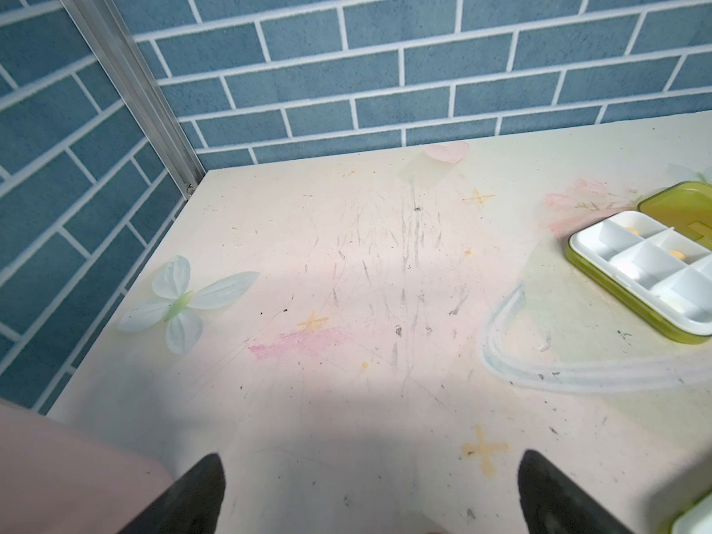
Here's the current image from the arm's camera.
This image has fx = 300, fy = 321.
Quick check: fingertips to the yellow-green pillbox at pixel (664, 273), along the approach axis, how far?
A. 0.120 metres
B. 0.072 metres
A. 0.120 metres
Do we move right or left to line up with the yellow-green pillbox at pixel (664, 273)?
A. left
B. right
B. right
